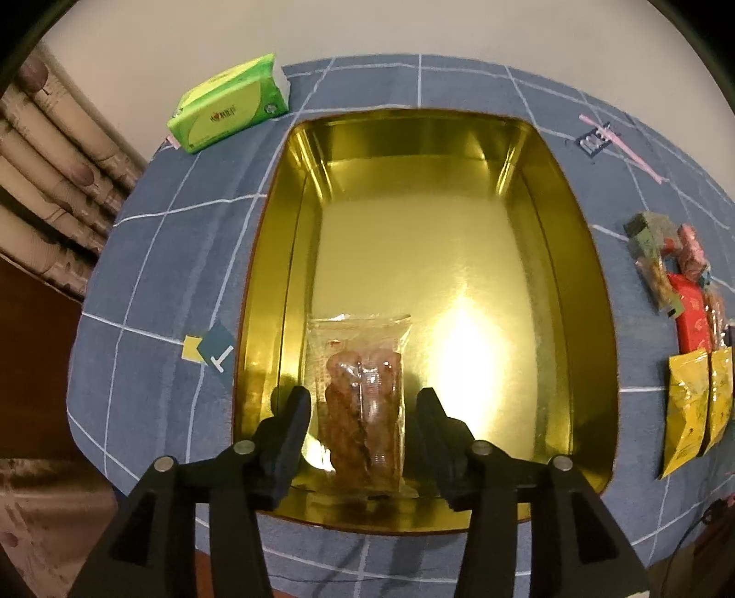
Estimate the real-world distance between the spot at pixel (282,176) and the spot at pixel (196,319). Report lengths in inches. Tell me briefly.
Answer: Going straight from the spot at pixel (282,176) to the spot at pixel (196,319) covers 4.7 in.
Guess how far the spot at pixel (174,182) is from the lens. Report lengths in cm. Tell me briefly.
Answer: Seen from the camera, the spot at pixel (174,182) lies at a depth of 24.8 cm.
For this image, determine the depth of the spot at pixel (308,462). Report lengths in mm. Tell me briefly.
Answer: From the viewpoint of this photo, the spot at pixel (308,462) is 141 mm away.
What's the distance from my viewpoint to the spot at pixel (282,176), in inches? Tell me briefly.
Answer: Measured from the camera, the spot at pixel (282,176) is 6.1 in away.
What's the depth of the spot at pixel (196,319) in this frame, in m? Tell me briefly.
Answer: From the lens, the spot at pixel (196,319) is about 0.183 m away.
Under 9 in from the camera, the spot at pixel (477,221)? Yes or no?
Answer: yes
